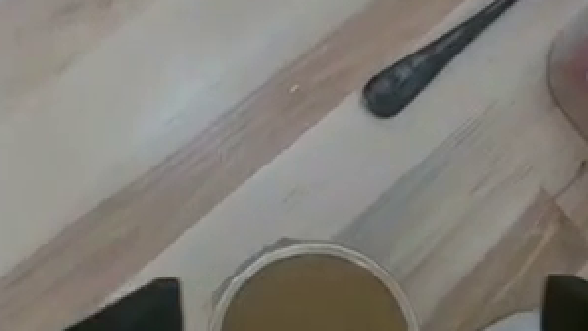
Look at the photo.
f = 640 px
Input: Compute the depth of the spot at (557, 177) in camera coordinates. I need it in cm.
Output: 30.1
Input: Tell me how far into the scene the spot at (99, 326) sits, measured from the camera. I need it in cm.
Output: 8.3
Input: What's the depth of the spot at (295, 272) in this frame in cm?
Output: 17.8
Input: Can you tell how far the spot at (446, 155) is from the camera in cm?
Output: 29.8
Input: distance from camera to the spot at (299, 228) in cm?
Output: 28.8
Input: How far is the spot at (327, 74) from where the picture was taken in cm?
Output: 29.7
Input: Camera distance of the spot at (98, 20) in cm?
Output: 29.1
